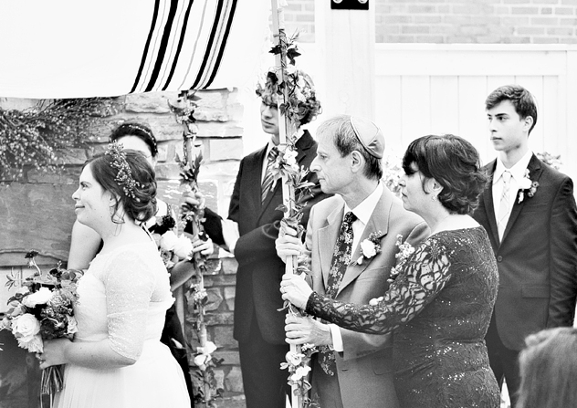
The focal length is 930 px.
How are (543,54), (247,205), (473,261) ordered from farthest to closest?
1. (543,54)
2. (247,205)
3. (473,261)

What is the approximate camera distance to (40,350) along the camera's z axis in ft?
11.2

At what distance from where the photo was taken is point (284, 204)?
3.42 meters

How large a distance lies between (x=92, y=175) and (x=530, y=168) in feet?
7.13

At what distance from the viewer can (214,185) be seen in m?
4.68

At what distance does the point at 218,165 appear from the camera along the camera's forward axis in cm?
468

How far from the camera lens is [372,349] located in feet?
11.3

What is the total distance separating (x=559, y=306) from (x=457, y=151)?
54.2 inches

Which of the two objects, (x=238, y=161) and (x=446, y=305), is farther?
(x=238, y=161)

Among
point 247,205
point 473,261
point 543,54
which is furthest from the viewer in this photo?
point 543,54

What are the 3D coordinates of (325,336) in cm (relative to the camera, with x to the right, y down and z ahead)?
(14, 49, 341)

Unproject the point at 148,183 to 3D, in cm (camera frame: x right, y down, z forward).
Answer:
(-53, -8, 355)

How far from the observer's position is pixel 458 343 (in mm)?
3242

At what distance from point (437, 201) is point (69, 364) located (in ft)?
4.95

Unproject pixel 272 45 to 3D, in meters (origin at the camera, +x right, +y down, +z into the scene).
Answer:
(-0.06, -0.61, 3.64)

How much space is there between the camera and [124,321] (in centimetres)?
334

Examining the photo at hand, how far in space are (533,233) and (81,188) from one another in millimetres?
2140

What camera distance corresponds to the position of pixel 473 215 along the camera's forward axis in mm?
4684

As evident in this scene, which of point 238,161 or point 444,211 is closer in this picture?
point 444,211

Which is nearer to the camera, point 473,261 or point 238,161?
point 473,261

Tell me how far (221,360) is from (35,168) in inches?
48.4

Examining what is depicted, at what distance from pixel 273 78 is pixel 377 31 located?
5168 mm

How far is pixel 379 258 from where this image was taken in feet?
11.3
